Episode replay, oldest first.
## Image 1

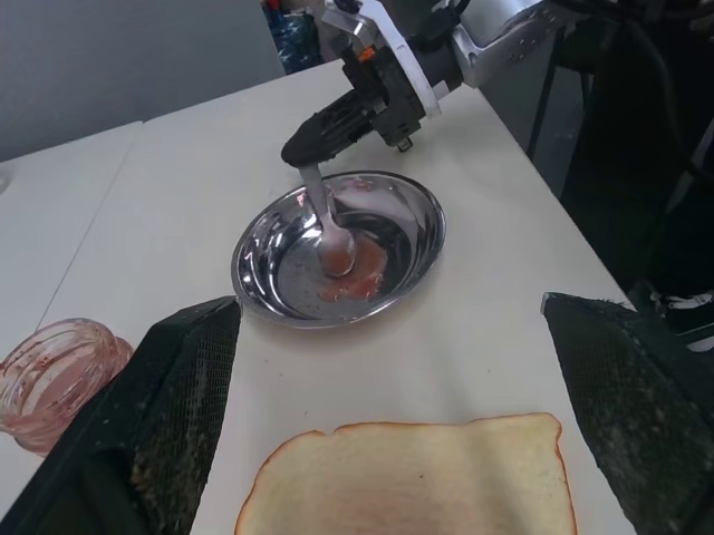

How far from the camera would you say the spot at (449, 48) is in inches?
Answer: Around 12 inches.
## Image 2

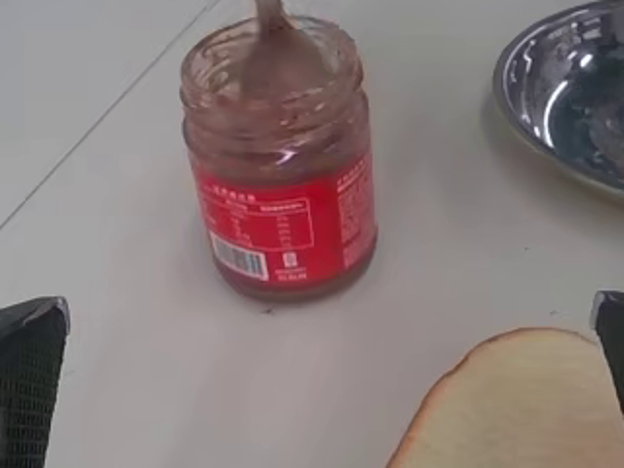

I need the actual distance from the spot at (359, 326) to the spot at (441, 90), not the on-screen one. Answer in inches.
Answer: Looks like 5 inches.
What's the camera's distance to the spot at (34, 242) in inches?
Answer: About 12 inches from the camera.
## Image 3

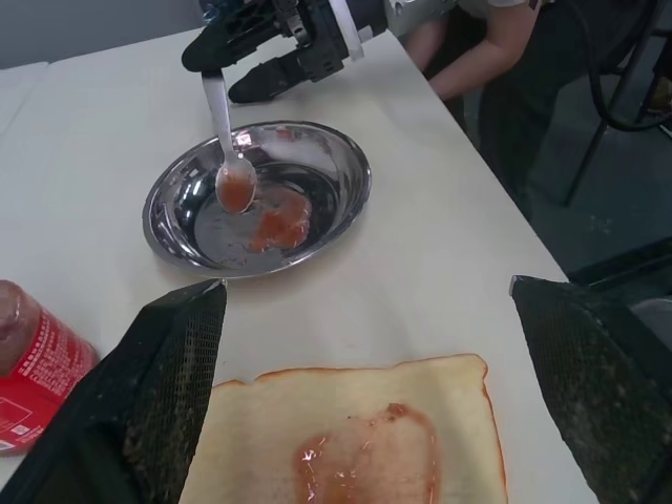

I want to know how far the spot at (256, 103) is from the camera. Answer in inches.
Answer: That's 14 inches.
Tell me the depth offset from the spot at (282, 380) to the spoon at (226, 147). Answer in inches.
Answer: The spoon at (226, 147) is 4 inches farther back.
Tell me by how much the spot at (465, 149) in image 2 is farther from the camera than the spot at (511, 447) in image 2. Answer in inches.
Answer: Just about 4 inches.
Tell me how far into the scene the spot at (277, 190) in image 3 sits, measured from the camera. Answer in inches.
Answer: Depth: 11 inches.
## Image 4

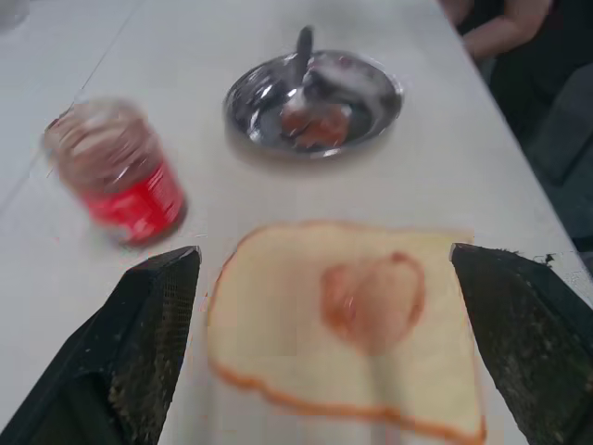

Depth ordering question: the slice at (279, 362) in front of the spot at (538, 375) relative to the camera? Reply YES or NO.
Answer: NO
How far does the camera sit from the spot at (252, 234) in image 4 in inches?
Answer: The spot at (252, 234) in image 4 sits about 9 inches away.
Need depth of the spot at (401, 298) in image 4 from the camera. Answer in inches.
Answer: Roughly 7 inches from the viewpoint.
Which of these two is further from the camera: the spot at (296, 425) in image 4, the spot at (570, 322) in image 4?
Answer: That would be the spot at (296, 425) in image 4.
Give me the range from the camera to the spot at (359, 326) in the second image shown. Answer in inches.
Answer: It's about 10 inches away.
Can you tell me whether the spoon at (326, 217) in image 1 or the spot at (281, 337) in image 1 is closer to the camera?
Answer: The spot at (281, 337) in image 1 is nearer.
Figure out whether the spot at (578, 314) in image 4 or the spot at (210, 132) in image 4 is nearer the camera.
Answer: Closer: the spot at (578, 314) in image 4
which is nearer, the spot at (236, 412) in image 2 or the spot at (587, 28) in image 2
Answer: The closer one is the spot at (236, 412) in image 2.
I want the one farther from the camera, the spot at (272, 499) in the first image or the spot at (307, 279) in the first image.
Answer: The more distant is the spot at (307, 279) in the first image.
